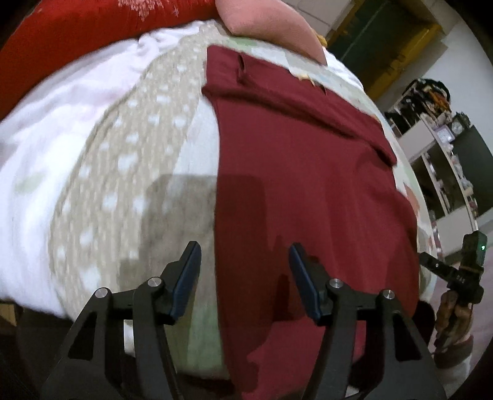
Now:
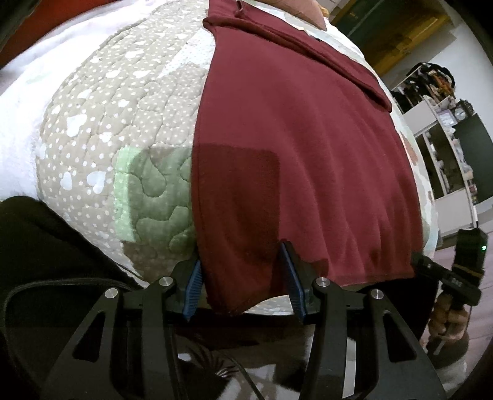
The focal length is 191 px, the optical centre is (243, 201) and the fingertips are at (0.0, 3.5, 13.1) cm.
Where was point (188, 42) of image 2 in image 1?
[188, 135]
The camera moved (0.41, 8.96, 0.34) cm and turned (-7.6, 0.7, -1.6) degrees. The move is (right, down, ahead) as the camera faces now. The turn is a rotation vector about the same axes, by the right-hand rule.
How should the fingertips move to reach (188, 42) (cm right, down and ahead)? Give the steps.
Same point in image 1: (188, 135)
Lens distortion: too large to triangulate
Depth by eye ~ 17.3 cm
Right of the camera ~ -7.1 cm
Down from the camera ~ -20.4 cm
Offset = (right, down, depth) - fingertips = (-7.1, -20.4, 17.3) - (0.0, 3.5, 13.1) = (-7.1, -23.9, 4.2) cm
Is that point where the fingertips would close? no
